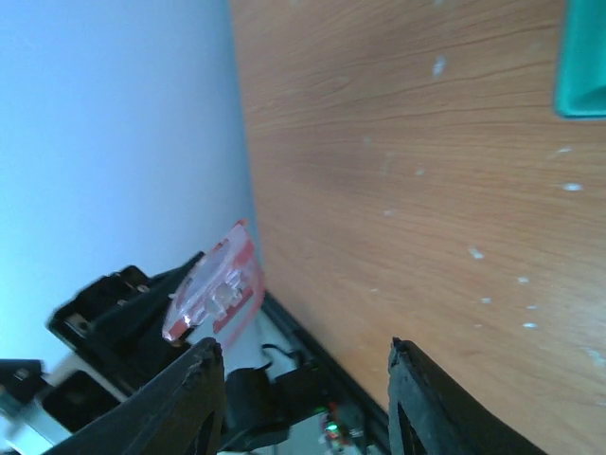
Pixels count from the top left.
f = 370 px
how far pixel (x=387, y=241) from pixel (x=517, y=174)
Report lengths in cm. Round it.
About 13 cm.
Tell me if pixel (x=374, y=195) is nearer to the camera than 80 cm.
Yes.
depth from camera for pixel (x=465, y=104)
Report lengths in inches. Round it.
About 9 in.
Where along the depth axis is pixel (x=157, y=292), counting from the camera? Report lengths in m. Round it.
About 0.23 m.
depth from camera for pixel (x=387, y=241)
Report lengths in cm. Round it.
About 32 cm.
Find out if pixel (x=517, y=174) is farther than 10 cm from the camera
Yes.
